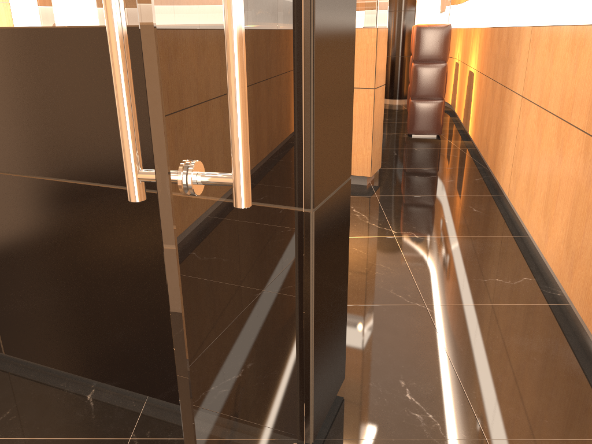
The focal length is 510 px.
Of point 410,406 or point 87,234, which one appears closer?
point 87,234

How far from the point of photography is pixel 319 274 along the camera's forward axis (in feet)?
5.42

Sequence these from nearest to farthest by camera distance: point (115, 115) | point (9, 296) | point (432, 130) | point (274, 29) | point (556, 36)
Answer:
point (274, 29) → point (115, 115) → point (9, 296) → point (556, 36) → point (432, 130)

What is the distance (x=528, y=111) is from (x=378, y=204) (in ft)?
4.53

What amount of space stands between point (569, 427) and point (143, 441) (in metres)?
1.62

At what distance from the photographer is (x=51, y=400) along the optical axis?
2.13 m

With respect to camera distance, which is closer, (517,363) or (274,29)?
(274,29)

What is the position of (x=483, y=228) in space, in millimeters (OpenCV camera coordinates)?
(1436, 51, 3925)

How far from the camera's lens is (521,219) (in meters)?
3.80

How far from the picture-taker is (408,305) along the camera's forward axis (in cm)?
284

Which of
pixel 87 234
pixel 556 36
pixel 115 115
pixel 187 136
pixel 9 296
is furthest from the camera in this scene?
pixel 556 36

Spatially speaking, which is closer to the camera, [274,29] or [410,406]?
[274,29]

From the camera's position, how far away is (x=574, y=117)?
2.78 meters

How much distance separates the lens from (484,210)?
431 cm

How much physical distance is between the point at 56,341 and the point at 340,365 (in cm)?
120

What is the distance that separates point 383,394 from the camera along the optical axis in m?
2.15

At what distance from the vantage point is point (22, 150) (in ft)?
6.16

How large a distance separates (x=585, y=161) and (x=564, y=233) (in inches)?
17.7

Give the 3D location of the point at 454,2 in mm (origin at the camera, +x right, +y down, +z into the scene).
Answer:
(2919, -4060, 9463)

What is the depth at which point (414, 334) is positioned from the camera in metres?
2.57

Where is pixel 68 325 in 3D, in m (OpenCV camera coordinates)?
(-0.94, 0.43, 2.11)

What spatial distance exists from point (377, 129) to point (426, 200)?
859mm

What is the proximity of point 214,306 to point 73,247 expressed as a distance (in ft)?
4.47
